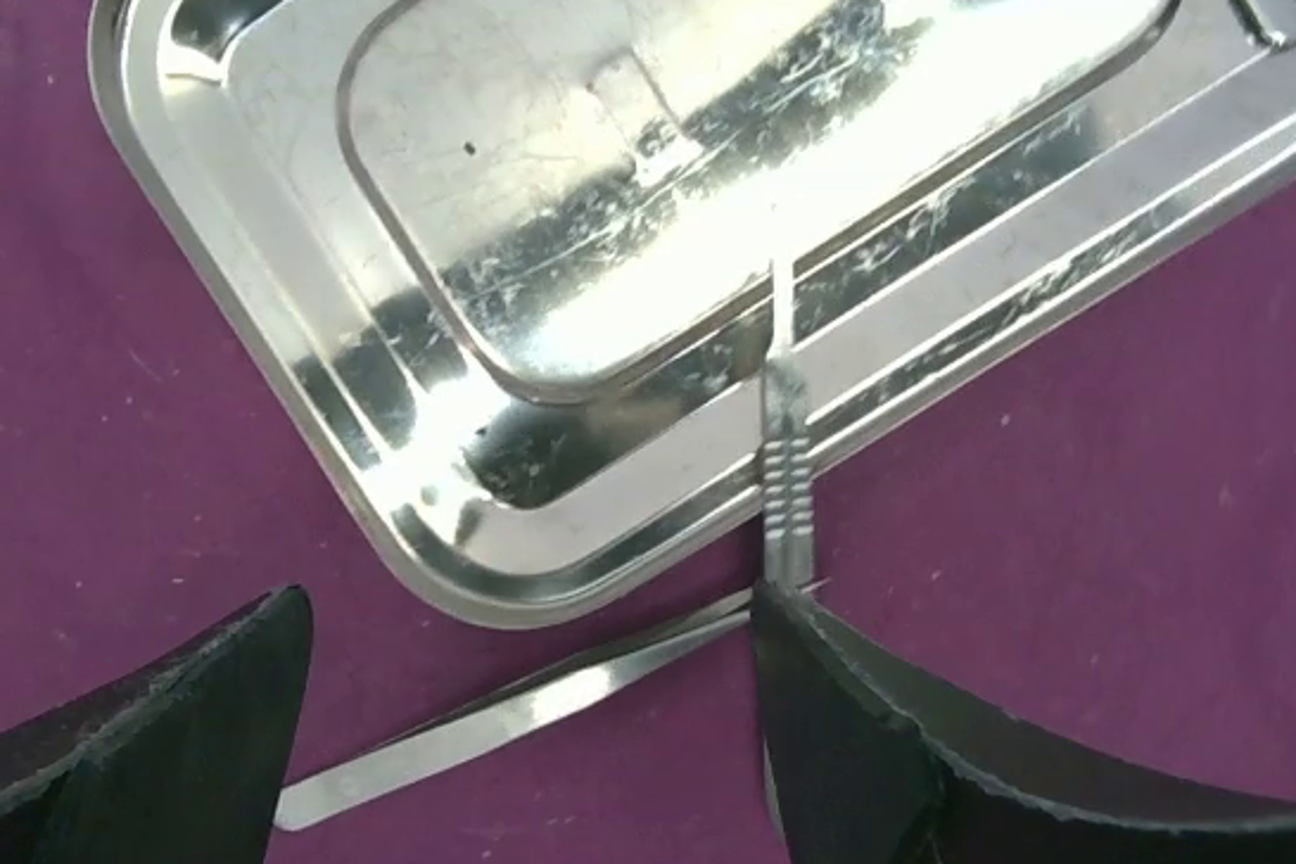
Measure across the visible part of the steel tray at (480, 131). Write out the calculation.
Actual size ≈ 20.8 cm
Opposite edges: (183, 245), (1180, 245)
Size in the image = 1180 − 183 = 997 px
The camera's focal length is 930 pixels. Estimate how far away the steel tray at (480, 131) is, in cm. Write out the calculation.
Depth = focal length × actual size ÷ size in the image = 930 × 20.8 ÷ 997 = 19.4 cm
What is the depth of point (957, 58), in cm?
18.9
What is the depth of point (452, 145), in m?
0.194
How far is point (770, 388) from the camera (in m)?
0.194
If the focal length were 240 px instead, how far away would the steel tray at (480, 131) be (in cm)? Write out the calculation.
Depth = focal length × actual size ÷ size in the image = 240 × 20.8 ÷ 997 = 5.0 cm
